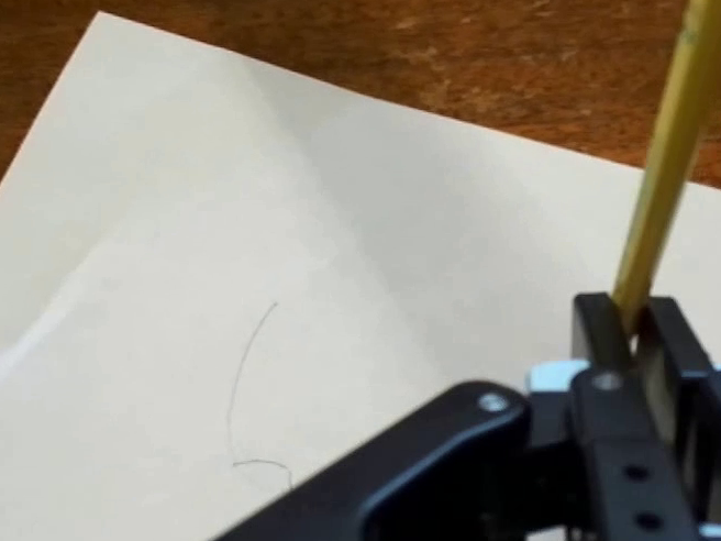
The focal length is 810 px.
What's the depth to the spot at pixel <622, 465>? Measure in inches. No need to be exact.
About 4 inches.
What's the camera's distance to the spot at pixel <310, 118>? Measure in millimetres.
Approximately 275 millimetres.
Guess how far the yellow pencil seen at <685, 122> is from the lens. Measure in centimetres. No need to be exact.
11 centimetres or so.
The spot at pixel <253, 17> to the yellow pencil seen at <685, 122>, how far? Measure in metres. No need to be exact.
About 0.22 metres.
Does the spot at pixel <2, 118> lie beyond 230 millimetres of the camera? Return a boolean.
true
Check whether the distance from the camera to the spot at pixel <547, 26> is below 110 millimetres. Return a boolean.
false
